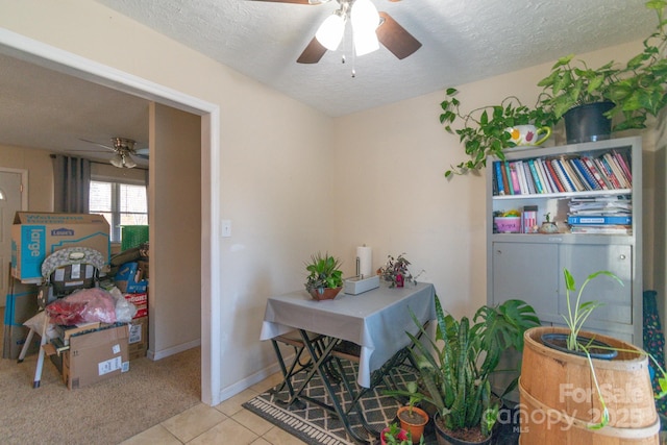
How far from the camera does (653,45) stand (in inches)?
69.2

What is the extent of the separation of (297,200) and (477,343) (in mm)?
1849

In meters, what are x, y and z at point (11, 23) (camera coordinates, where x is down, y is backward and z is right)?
(-0.86, -1.27, -1.39)

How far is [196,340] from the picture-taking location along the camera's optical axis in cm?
308

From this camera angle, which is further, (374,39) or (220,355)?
(220,355)

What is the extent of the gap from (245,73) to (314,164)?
40.5 inches

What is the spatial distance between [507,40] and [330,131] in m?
1.75

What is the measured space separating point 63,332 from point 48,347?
0.17 metres

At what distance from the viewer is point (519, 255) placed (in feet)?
6.23

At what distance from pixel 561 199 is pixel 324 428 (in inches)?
83.3

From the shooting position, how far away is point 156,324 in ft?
9.07

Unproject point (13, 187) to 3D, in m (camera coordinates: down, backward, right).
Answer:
(-0.51, -4.20, -4.59)

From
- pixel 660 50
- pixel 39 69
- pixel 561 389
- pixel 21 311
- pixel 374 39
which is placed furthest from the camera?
pixel 21 311

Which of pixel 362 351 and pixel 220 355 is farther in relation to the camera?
pixel 220 355

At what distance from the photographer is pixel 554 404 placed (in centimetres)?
85

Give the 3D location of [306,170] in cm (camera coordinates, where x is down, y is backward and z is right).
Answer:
(-51, -288, -26)

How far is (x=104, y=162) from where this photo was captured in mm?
5051

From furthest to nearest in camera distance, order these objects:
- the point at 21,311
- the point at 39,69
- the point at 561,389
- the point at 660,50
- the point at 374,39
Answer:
the point at 21,311 → the point at 39,69 → the point at 660,50 → the point at 374,39 → the point at 561,389

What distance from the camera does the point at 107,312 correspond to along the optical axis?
2414 millimetres

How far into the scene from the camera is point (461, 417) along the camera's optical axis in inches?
58.4

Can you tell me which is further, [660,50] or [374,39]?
[660,50]

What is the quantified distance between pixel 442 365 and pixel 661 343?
3.90 ft

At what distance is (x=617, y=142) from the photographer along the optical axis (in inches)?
63.1
